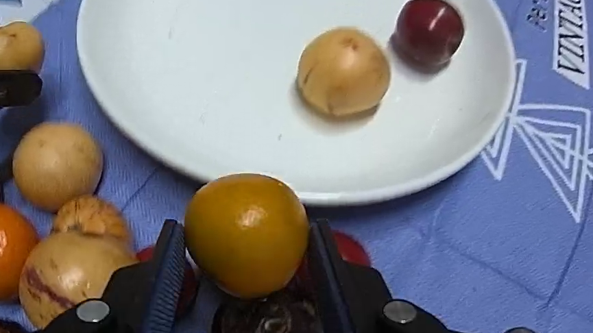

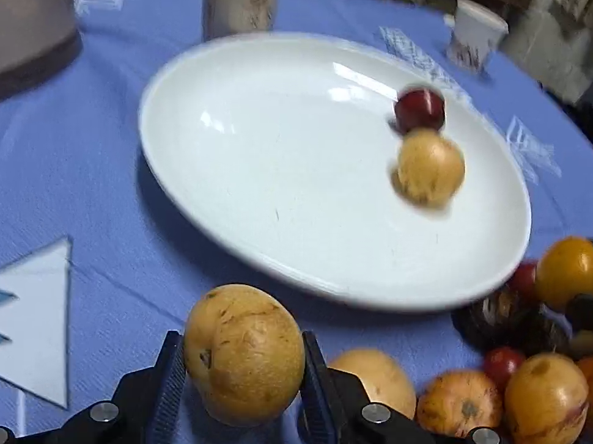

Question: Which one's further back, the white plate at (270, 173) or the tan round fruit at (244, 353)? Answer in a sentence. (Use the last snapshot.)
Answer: Checking the white plate at (270, 173) against the tan round fruit at (244, 353), the farther from the camera turns out to be the white plate.

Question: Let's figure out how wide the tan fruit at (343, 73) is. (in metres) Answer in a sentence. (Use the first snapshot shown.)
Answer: The span of the tan fruit at (343, 73) from edge to edge is 0.046 m.

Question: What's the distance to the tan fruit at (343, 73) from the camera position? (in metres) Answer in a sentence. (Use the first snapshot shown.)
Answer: In camera coordinates, the tan fruit at (343, 73) has a depth of 0.189 m.

